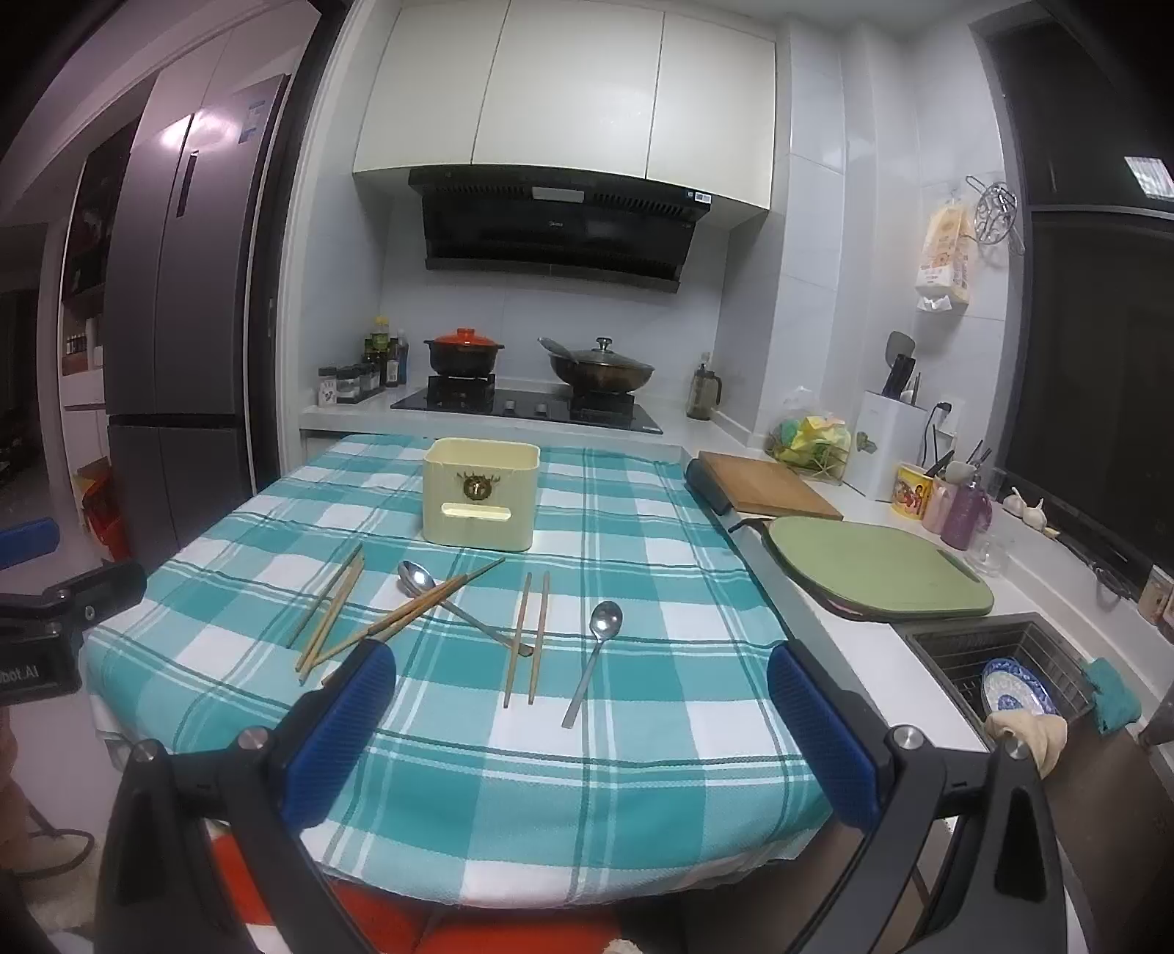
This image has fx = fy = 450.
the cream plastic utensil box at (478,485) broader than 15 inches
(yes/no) no
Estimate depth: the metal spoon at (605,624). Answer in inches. 19.1
